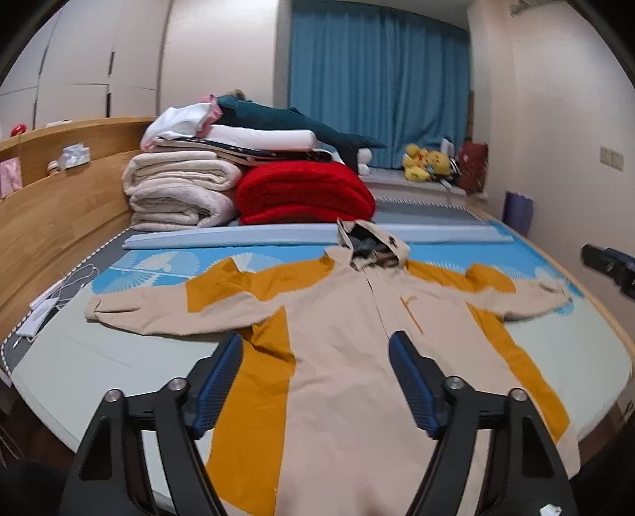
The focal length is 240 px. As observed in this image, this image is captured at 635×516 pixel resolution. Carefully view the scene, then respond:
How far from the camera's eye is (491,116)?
1089 mm

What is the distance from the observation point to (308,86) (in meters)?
1.613

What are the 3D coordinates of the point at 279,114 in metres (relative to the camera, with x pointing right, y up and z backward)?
(-0.170, 0.713, -0.962)

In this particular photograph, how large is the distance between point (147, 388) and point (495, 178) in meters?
1.951

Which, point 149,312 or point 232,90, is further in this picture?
point 232,90

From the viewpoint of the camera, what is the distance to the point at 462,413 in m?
0.059

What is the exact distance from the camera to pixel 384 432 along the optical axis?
11.11 inches

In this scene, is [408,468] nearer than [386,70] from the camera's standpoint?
Yes

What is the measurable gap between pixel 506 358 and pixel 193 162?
1202mm

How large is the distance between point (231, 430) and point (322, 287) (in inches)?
14.94

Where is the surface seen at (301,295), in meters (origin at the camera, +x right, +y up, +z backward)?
(-0.034, -0.060, -0.550)

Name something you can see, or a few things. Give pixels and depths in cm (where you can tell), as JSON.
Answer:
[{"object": "blue curtain", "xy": [377, 79], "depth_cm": 155.2}, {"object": "wooden headboard shelf", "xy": [59, 206]}, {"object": "red blanket", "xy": [305, 193], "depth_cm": 91.3}]

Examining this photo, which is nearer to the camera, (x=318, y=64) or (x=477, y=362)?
(x=477, y=362)

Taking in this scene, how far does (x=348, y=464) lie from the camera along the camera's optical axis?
0.244m

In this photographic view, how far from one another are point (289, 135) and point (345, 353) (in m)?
0.872

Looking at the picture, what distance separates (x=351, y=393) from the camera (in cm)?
33.6

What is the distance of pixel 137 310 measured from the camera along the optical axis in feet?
1.565

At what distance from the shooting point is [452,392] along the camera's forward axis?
0.068 m
